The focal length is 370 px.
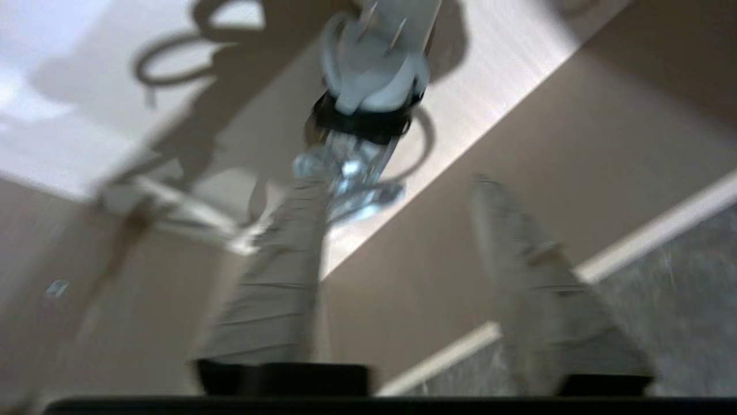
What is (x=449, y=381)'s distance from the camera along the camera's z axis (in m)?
0.356

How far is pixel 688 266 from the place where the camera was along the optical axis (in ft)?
0.781

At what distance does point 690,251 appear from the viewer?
0.239 m
